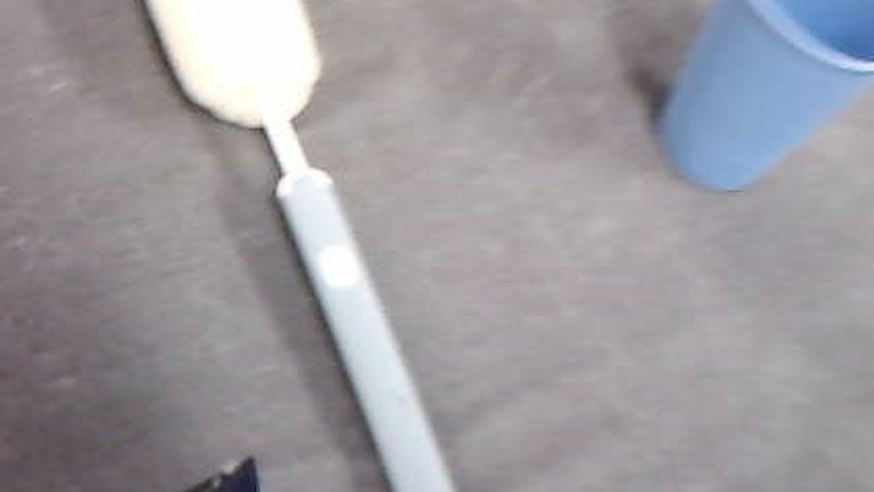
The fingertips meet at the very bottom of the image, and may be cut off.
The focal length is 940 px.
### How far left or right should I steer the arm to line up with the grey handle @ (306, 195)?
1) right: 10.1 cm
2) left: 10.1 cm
2

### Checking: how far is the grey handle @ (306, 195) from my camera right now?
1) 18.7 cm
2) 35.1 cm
2

